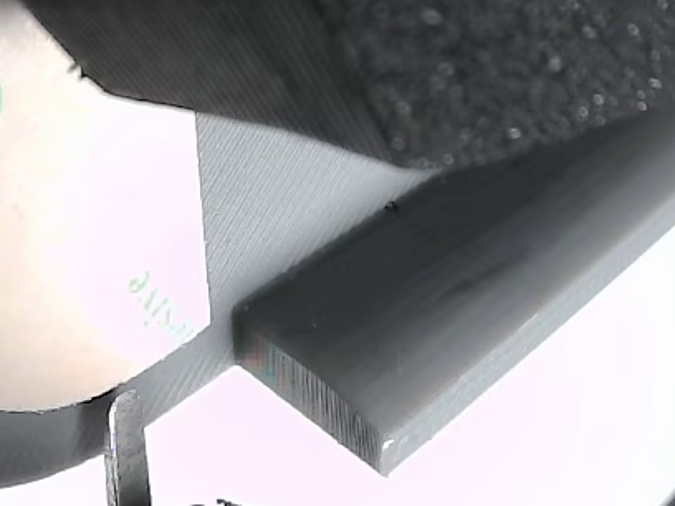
camera depth of pixel (83, 238): 9.3 cm
pixel (326, 57) distance to camera: 5.5 cm
further back: pixel (361, 55) or pixel (57, 300): pixel (57, 300)
more distant of pixel (166, 174) / pixel (219, 346): pixel (219, 346)
